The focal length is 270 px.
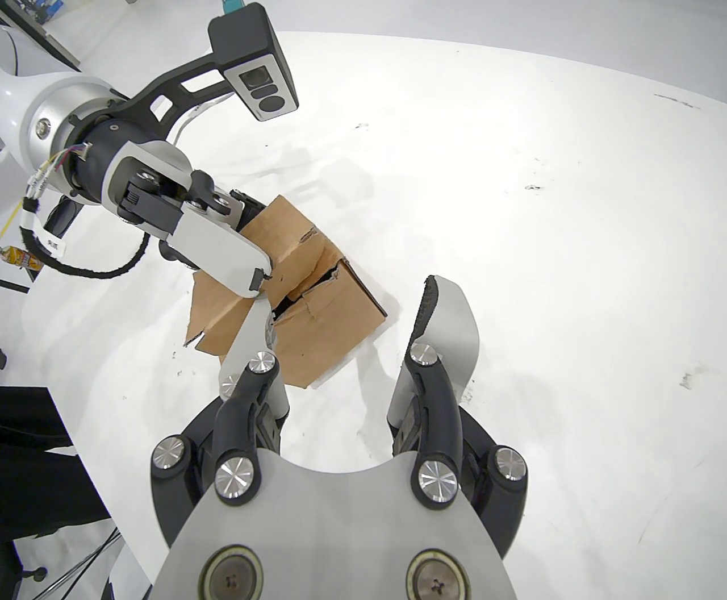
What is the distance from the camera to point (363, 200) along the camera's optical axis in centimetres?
25.2

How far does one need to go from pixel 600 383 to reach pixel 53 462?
0.916 m

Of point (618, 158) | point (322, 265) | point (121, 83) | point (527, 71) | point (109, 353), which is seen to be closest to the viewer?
point (322, 265)

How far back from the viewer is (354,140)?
27.6cm

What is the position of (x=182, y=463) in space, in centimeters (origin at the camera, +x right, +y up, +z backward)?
(-4.1, -4.4, -6.8)

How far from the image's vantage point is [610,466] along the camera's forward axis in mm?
142

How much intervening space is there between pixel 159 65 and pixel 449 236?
2824 millimetres

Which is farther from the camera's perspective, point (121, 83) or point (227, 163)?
point (121, 83)

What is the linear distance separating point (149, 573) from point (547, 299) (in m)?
0.386

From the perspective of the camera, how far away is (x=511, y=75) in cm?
23.9

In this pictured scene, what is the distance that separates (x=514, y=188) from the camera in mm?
209

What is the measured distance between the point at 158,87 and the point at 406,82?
0.235 meters

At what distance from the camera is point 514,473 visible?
0.065 metres

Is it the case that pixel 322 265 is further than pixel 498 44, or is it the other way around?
pixel 498 44

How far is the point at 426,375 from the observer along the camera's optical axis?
2.99 inches

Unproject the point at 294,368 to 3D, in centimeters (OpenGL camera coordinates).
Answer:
(-3.6, -5.3, -18.6)

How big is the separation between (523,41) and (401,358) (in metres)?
0.337

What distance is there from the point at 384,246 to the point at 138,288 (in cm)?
29.1

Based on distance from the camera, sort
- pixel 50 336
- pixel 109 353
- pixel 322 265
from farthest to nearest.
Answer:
pixel 50 336, pixel 109 353, pixel 322 265

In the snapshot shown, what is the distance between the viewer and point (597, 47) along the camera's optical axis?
222 millimetres

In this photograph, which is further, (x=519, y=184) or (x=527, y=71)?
(x=527, y=71)

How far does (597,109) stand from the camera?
20.3 centimetres

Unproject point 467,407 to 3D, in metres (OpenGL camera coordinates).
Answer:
(0.080, -0.078, -0.177)
